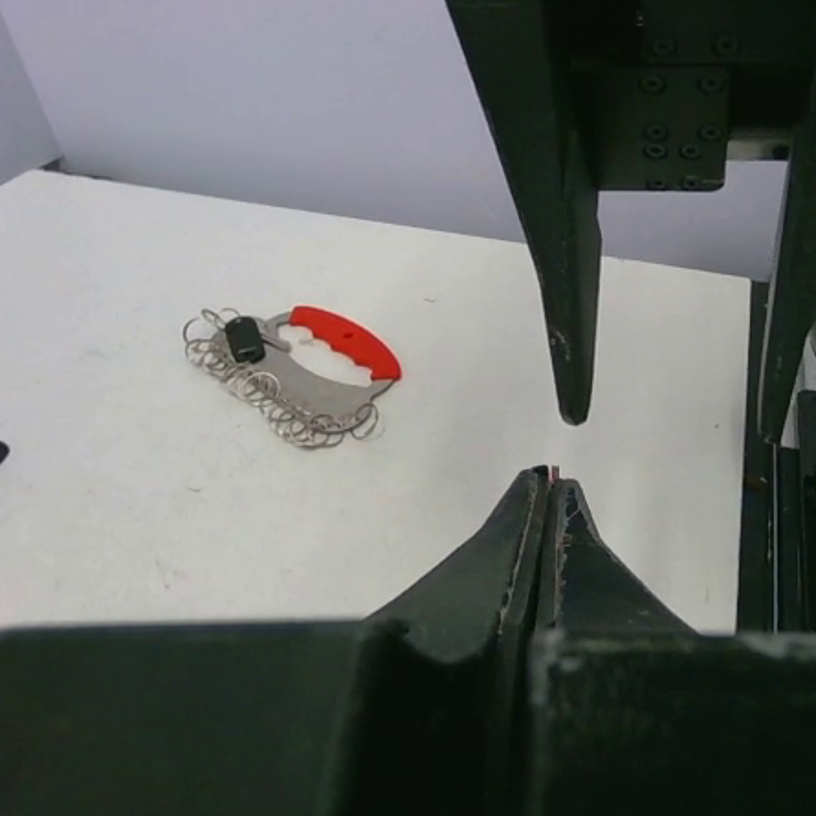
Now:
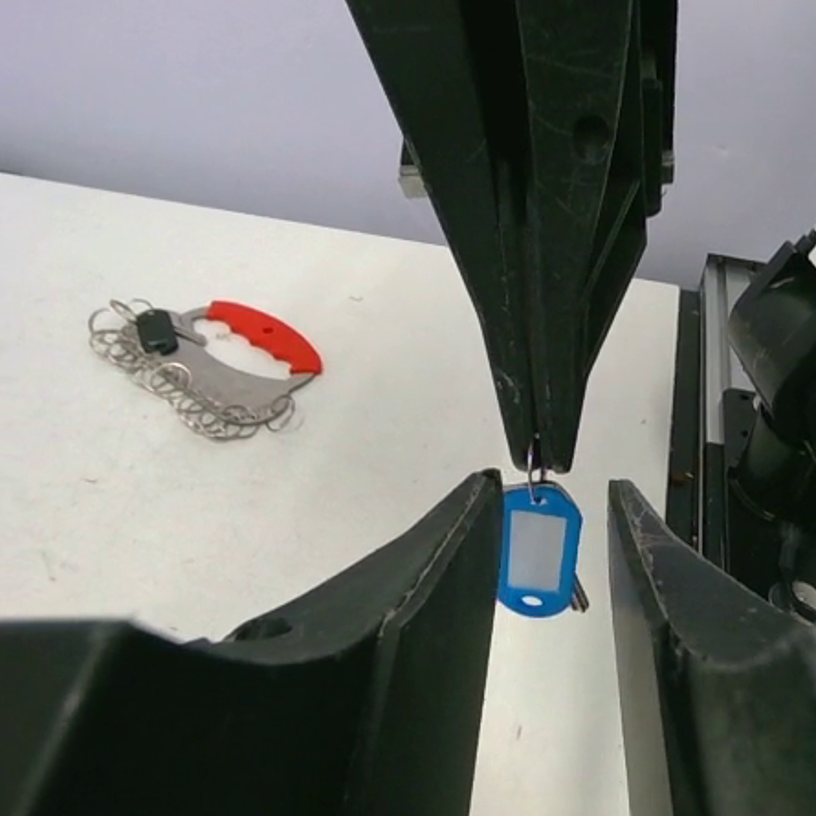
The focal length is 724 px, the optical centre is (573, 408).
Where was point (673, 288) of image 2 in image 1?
[744, 281]
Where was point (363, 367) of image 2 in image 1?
[441, 372]
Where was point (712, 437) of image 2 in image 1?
[786, 441]
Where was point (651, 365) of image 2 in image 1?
[724, 366]
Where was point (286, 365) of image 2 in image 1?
[367, 371]
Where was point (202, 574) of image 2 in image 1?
[300, 583]
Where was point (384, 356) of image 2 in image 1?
[459, 360]
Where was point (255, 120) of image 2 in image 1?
[328, 120]
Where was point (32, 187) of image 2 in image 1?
[122, 193]
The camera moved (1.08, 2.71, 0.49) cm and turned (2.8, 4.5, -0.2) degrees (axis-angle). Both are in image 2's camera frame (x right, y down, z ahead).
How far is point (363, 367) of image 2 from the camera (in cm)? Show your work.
In image 1: (441, 372)
Lens distortion: small
With the camera's turn undone = (441, 372) rotated by (-2.8, -4.5, 0.2) degrees = (382, 407)
Parallax in y = 407 - 367 = 40 px
Pixels from centre = 407 - 408 = -1 px
Depth = (focal length * move down - pixels from centre * move ahead) / parallax = (724 * 2.71 - (-1) * 0.49) / 40 = (1962.04 - (-0.49)) / 40 = 1962.53 / 40 = 49.1 cm
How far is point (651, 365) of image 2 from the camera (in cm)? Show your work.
In image 1: (724, 366)
Lens distortion: small
With the camera's turn undone = (724, 366) rotated by (-2.8, -4.5, 0.2) degrees = (665, 402)
Parallax in y = 402 - 365 = 37 px
Pixels from centre = 402 - 408 = -6 px
Depth = (focal length * move down - pixels from centre * move ahead) / parallax = (724 * 2.71 - (-6) * 0.49) / 37 = (1962.04 - (-2.94)) / 37 = 1964.98 / 37 = 53.1 cm
